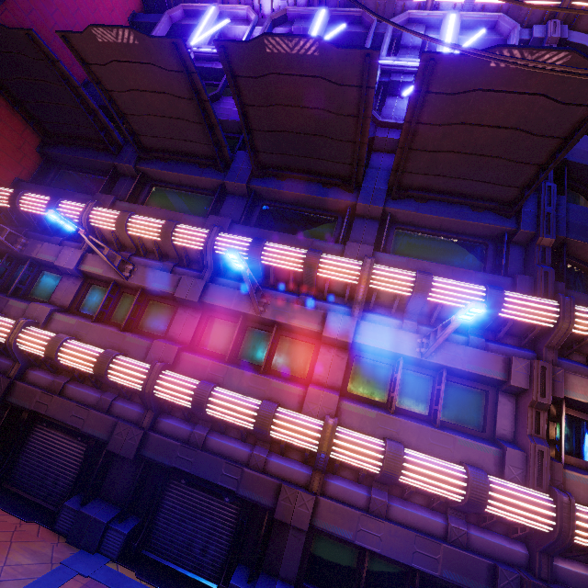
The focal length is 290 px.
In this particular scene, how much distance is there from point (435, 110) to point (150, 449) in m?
11.8

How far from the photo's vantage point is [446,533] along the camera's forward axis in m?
7.04

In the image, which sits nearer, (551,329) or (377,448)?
(377,448)

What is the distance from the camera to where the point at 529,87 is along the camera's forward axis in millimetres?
6332

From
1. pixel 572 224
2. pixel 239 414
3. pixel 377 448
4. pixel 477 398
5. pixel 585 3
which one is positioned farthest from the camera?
pixel 585 3

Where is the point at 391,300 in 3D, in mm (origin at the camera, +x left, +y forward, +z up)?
(-2980, 8953, -210)

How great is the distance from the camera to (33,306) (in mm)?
10141

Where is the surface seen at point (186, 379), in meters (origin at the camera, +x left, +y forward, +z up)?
(3.02, 8.29, -2.42)

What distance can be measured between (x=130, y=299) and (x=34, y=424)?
15.8 ft

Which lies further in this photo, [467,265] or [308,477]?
[467,265]

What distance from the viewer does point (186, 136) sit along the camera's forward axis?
1077 centimetres

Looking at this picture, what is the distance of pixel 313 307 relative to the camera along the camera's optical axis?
9.36 metres

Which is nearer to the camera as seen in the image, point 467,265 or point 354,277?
point 354,277

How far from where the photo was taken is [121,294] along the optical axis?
1080 centimetres

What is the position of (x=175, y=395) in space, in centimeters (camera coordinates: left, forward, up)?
(327, 814, -281)

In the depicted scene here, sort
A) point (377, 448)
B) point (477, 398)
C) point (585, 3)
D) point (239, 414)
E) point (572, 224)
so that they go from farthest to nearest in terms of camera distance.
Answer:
1. point (585, 3)
2. point (572, 224)
3. point (477, 398)
4. point (239, 414)
5. point (377, 448)

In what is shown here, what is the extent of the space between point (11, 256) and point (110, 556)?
1119 cm

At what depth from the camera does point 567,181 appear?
10.1m

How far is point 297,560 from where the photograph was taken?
732 cm

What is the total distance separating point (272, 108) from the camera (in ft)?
28.5

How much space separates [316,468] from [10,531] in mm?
7846

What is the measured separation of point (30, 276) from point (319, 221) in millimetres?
11271

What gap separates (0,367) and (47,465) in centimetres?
377
